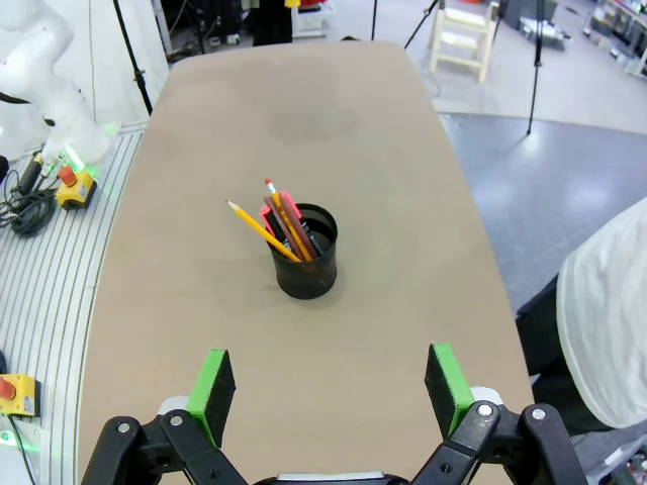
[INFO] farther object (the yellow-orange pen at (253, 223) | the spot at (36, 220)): the spot at (36, 220)
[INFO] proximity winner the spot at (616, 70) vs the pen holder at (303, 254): the pen holder at (303, 254)
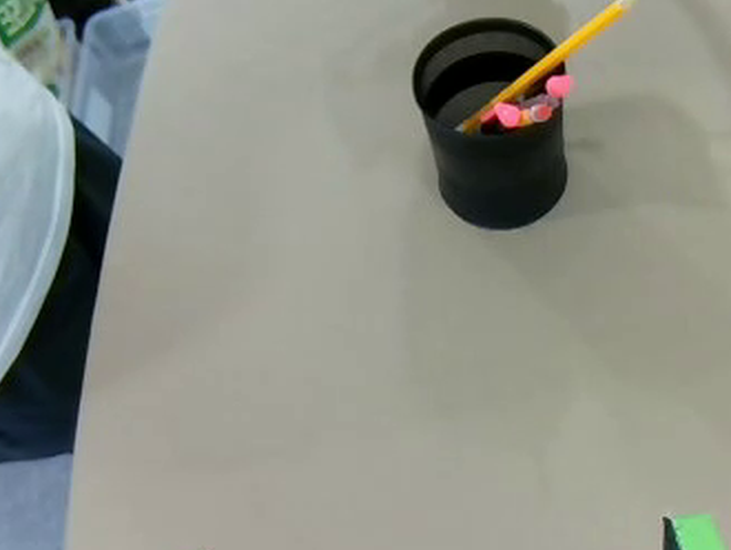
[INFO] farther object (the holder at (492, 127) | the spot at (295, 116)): the spot at (295, 116)
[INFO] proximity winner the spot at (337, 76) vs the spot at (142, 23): the spot at (337, 76)
